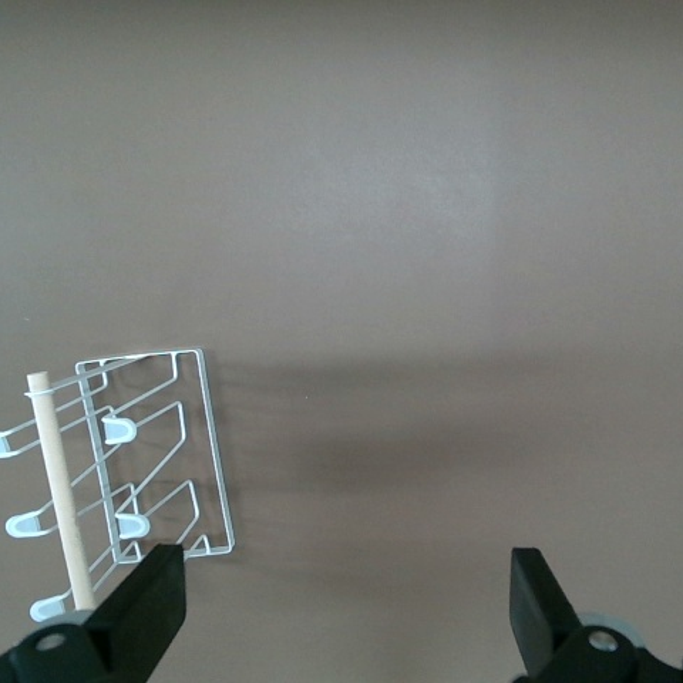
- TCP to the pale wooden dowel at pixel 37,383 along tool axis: 24.5 cm
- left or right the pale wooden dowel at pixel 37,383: left
